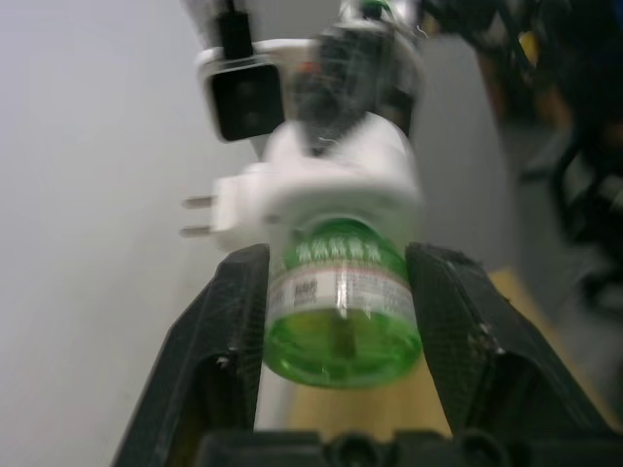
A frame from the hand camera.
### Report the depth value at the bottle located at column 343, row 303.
3.2 in.

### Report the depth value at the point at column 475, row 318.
2.6 in.

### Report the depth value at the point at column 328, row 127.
4.5 in.

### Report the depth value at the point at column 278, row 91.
8.3 in.

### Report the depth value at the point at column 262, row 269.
3.3 in.

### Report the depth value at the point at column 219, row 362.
2.4 in.

